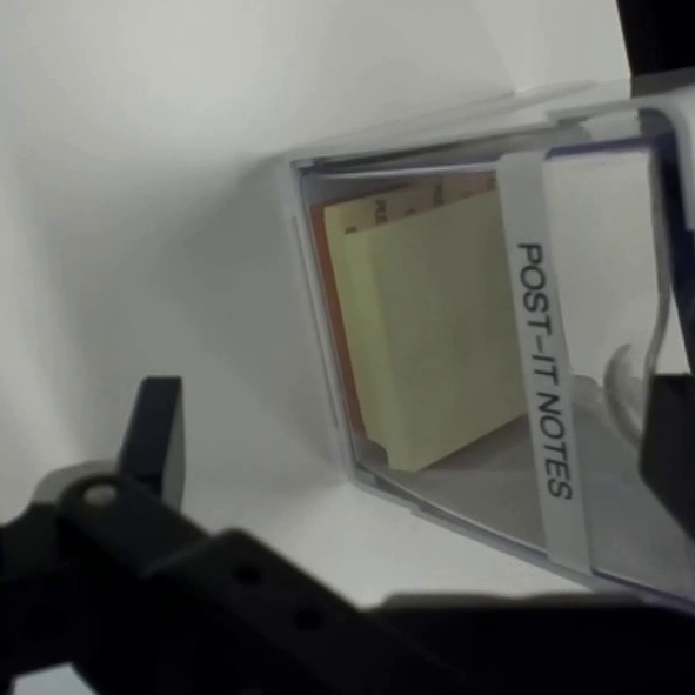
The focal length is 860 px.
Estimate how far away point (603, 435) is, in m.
0.182
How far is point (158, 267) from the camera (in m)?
0.246
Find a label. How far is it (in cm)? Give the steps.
Pixel: (520, 167)
Edges: (519, 151), (570, 568)
Span in the image = √((570 - 519)² + (568 - 151)²) = 420 px
Physical span ≈ 9.7 cm
Distance from the camera = focal length × physical span / span in the image = 860 × 9.7 / 420 = 19.9 cm
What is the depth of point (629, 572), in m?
0.188
